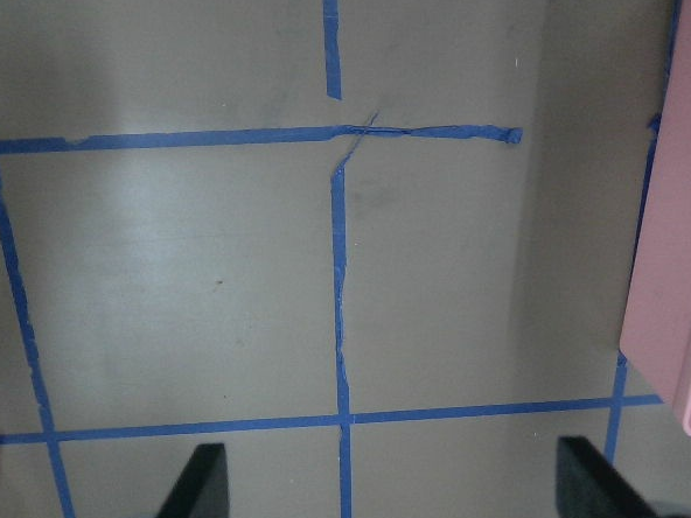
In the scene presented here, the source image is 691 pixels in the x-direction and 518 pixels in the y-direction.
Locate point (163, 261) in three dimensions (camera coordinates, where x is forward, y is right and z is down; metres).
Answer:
(0.406, -0.136, 0.002)

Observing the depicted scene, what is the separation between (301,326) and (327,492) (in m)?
0.160

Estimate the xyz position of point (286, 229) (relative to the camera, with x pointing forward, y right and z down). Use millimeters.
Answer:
(403, -44, -22)

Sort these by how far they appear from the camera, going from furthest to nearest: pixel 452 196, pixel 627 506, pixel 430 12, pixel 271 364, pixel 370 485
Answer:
pixel 370 485 → pixel 271 364 → pixel 452 196 → pixel 430 12 → pixel 627 506

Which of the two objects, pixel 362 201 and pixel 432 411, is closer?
pixel 362 201

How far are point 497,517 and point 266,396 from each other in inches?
9.46

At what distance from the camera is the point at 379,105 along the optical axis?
38.0cm

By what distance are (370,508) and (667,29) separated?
443 millimetres

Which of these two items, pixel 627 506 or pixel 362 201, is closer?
pixel 627 506

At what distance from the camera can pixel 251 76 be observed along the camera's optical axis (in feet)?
1.216

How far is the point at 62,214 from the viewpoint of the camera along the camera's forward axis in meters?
0.392

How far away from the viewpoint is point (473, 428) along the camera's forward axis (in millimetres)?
461

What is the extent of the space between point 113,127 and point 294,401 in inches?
9.85

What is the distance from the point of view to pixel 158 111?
0.375 m

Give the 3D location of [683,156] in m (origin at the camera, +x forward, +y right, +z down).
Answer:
(0.363, 0.228, -0.069)

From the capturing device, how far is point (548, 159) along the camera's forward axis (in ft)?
1.303

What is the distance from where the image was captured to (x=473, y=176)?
0.398 metres

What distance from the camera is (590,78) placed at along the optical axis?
382 millimetres

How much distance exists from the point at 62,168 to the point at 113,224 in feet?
0.168

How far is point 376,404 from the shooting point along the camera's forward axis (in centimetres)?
45.0

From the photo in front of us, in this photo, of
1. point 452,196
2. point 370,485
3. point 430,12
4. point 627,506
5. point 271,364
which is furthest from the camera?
point 370,485
